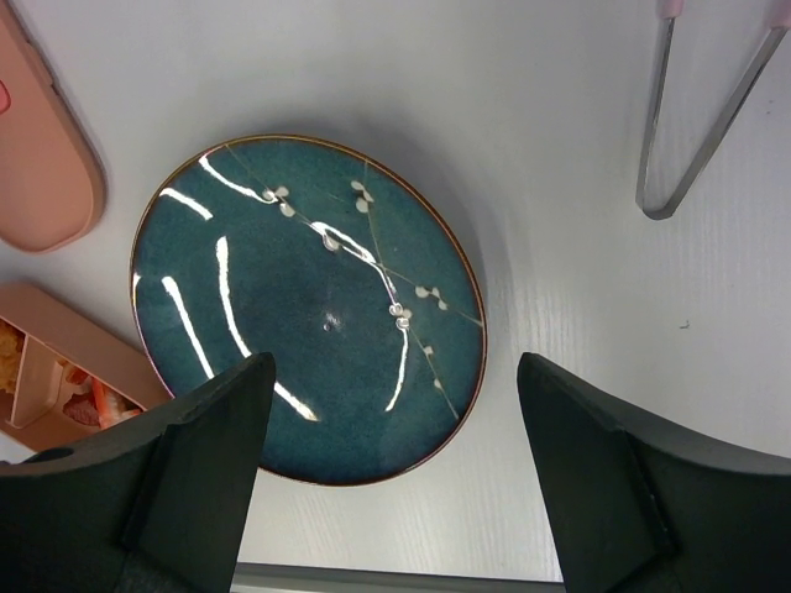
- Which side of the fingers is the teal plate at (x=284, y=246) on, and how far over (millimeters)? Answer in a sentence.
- In the left-right direction, the teal plate at (x=284, y=246) is displaced from the claw by 64 millimeters to the left.
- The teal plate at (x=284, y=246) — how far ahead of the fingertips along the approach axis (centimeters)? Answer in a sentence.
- Ignoring sideways offset, the teal plate at (x=284, y=246) is ahead of the fingertips along the gripper's axis by 12.2 centimeters.
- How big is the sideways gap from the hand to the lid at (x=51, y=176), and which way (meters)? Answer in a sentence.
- The side-to-side move that centers the gripper on the lid at (x=51, y=176) is 0.219 meters to the left.
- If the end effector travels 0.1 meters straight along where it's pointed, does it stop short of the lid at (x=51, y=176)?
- Yes
